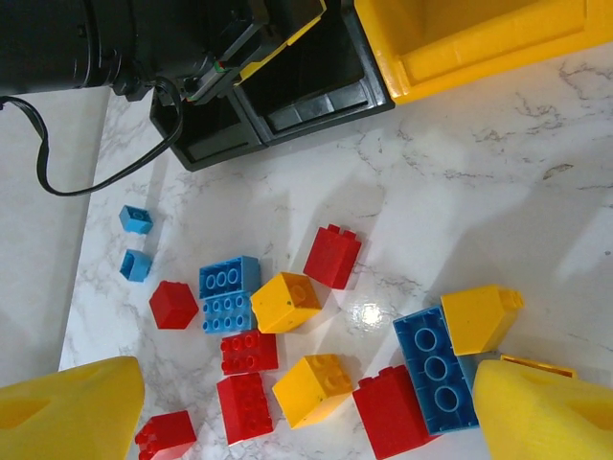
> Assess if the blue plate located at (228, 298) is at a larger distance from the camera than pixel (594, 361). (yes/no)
Yes
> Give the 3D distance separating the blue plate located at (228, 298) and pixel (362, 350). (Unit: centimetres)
That's roughly 12.8 centimeters.
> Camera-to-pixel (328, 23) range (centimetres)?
Around 33.8 centimeters.
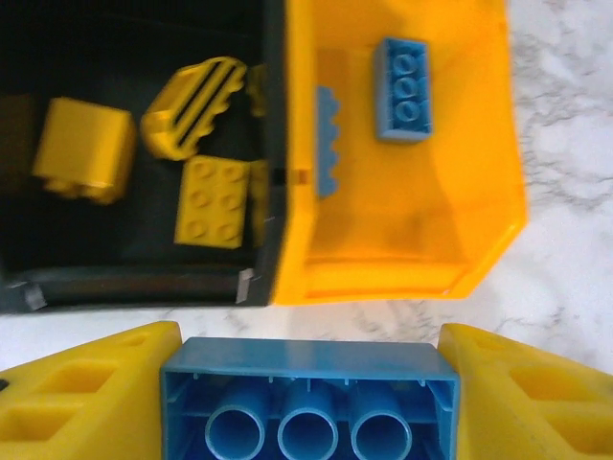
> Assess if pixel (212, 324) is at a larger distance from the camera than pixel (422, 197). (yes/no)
No
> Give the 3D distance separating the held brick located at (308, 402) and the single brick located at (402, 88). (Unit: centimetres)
That's roughly 21.8 centimeters.
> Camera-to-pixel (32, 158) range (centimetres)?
Around 17.5 centimeters.
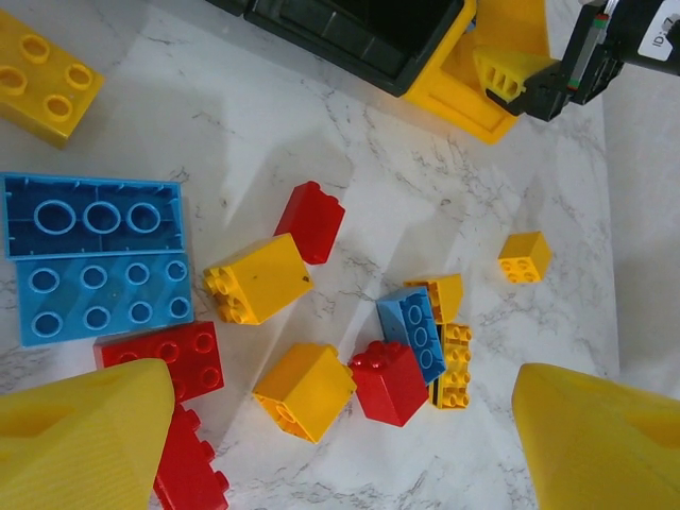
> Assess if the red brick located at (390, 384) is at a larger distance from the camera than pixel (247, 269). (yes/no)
Yes
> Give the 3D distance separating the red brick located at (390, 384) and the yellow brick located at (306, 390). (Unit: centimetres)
That's roughly 6.1 centimeters.
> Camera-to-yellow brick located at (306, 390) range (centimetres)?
Around 20.9 centimeters.
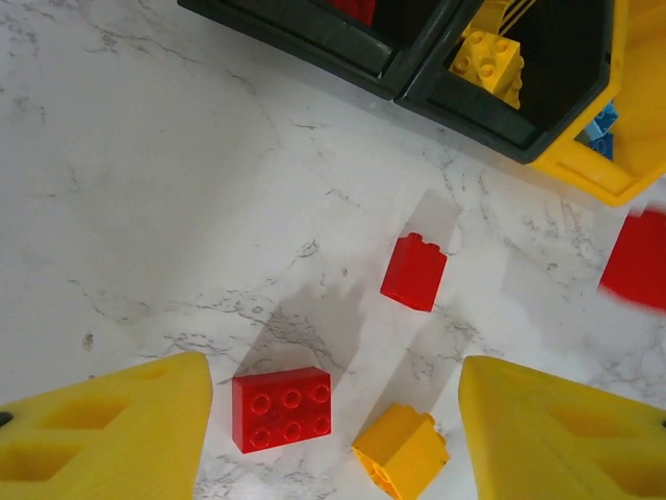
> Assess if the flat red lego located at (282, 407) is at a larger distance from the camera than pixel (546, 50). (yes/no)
No
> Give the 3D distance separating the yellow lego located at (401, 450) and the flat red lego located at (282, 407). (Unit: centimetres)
That's roughly 7.2 centimeters.
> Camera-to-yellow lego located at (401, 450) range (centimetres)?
Around 21.9 centimeters.
